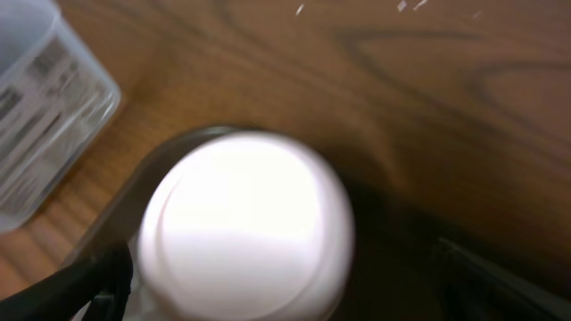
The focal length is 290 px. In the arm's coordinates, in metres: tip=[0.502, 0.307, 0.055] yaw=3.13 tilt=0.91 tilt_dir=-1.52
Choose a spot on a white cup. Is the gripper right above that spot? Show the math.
White cup: pixel (241, 222)
Spot straight below the gripper: (282, 265)
Error right in the picture ≈ -0.009 m
Error up in the picture ≈ 0.008 m
Picture right, in the arm's axes = (cos(yaw), sin(yaw)) = (cos(3.13), sin(3.13)) = (-1.000, 0.012)
Picture up, in the arm's axes = (-sin(yaw), cos(yaw)) = (-0.012, -1.000)
Move = error right × picture right + error up × picture up = -0.009 × (-1.000, 0.012) + 0.008 × (-0.012, -1.000) = (0.009, -0.008) m
Target = tip + move = (0.502, 0.307) + (0.009, -0.008) = (0.511, 0.299) m
Length of the move = √(0.009² + (-0.008)²) = 0.012 m
Lined up (within 0.02 m)? 0.012 < 0.02, so yes
